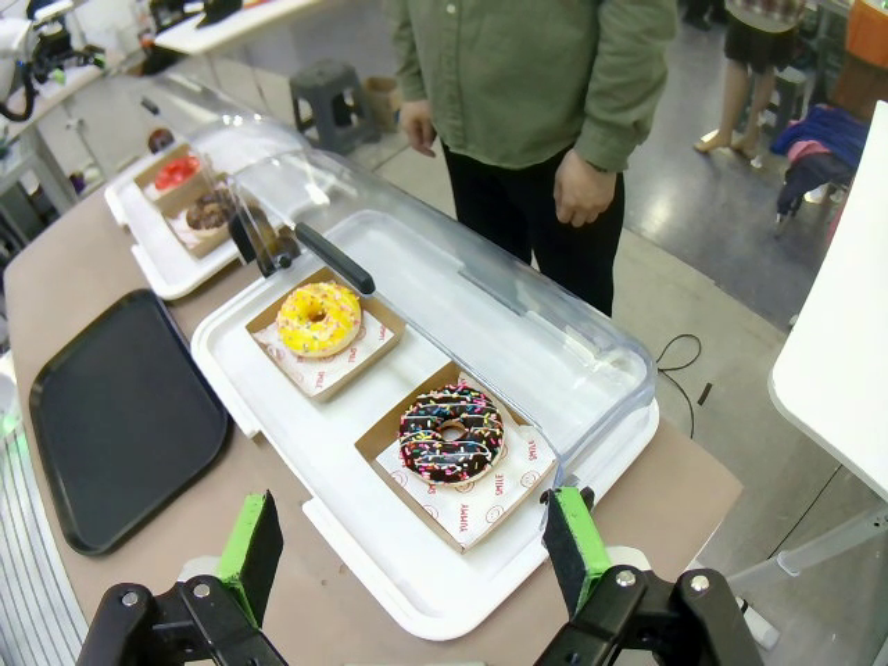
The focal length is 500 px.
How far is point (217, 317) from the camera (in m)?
0.557
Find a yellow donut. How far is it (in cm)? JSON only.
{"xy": [319, 318], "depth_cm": 53.3}
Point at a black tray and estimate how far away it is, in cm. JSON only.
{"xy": [131, 422], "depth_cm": 51.5}
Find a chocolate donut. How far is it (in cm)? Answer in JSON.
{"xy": [458, 408], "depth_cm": 43.2}
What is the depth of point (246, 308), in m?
0.566
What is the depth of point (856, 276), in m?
0.494
